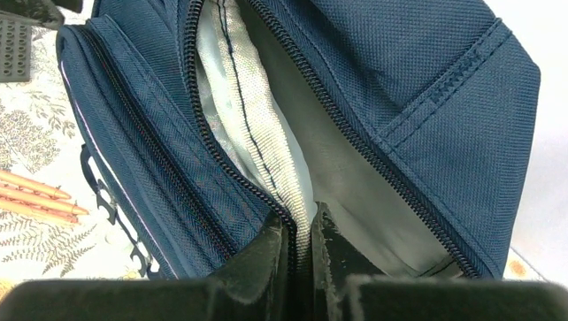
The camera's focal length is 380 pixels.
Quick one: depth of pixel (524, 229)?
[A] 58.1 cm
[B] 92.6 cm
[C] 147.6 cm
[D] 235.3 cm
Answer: A
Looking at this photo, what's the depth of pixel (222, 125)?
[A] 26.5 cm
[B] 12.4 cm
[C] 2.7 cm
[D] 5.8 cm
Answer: B
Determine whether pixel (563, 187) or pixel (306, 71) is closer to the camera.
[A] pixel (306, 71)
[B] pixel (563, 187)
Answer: A
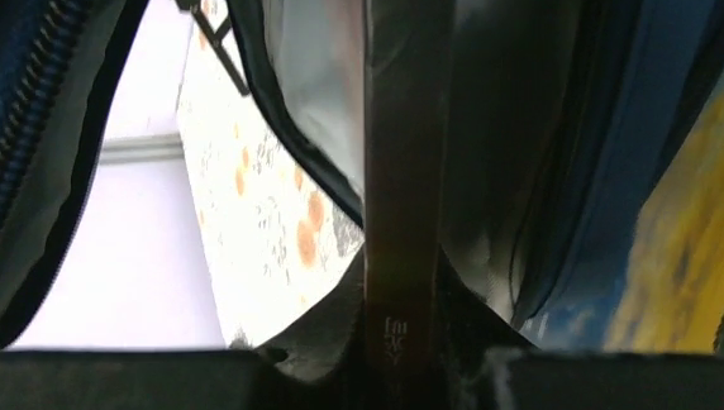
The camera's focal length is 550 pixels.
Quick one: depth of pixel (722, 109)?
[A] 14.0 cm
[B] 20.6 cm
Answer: A
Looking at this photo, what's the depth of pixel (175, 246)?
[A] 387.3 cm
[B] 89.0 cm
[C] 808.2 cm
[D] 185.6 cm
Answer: B
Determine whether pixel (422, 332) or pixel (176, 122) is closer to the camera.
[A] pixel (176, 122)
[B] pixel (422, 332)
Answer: B
